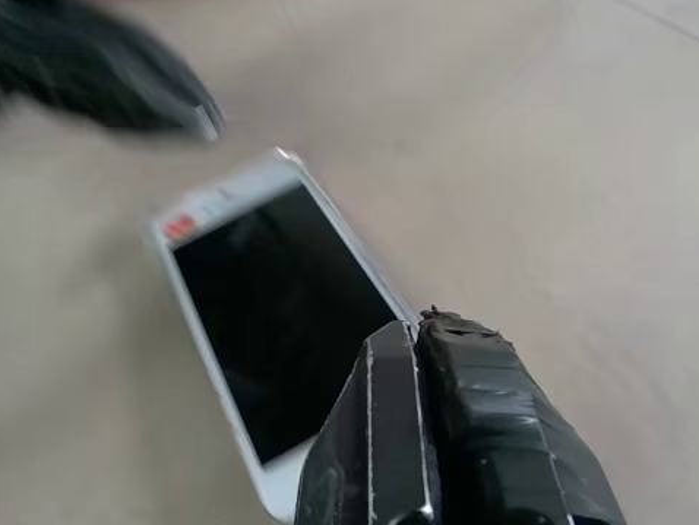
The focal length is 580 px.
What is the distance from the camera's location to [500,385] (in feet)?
0.22

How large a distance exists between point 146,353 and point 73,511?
51mm

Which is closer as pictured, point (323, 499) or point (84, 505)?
point (323, 499)

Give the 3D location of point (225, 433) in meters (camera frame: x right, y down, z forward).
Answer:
(-0.036, 0.050, 0.166)

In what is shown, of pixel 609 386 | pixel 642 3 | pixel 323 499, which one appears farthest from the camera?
pixel 642 3

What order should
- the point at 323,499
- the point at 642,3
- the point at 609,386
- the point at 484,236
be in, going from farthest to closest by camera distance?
the point at 642,3, the point at 484,236, the point at 609,386, the point at 323,499

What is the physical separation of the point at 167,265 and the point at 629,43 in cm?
19.3

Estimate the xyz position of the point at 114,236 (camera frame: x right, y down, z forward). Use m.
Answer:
(-0.088, -0.010, 0.219)

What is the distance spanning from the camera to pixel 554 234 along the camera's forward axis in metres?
0.18

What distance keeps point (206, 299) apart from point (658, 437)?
0.14 metres

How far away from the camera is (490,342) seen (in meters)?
0.08

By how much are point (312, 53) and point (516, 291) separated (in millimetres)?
145

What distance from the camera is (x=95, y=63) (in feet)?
0.49

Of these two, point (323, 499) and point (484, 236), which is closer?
point (323, 499)

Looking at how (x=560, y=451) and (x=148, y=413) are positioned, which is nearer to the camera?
(x=560, y=451)

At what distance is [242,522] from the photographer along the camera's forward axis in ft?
0.49

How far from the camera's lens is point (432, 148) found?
21.0 centimetres

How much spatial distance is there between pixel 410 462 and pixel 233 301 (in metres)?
0.14

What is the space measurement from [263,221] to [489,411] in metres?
0.15

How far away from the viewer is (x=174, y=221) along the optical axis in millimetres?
216

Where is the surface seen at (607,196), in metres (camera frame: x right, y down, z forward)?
(0.083, -0.021, 0.184)

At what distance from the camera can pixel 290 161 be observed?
0.22m

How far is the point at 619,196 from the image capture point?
184 mm
